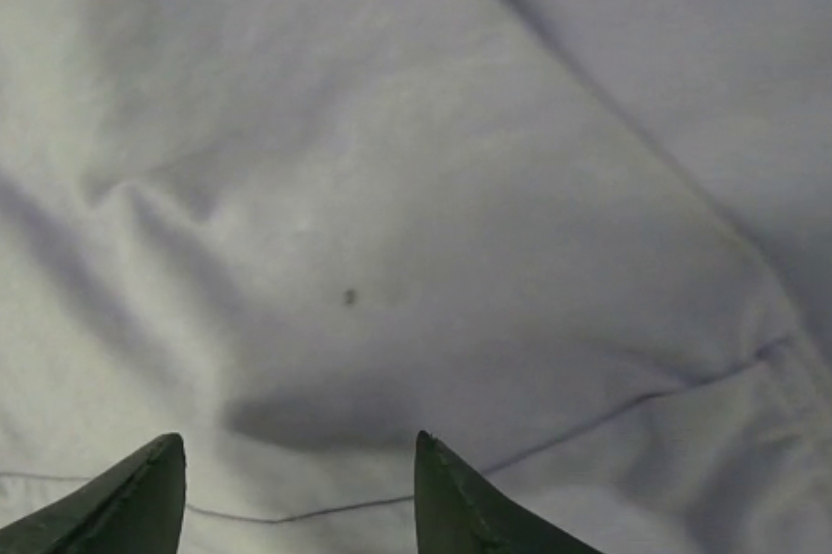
Q1. What is the separation between the fingertips and the cloth at (280,200), in inches? Round it.
A1. It's 2 in.

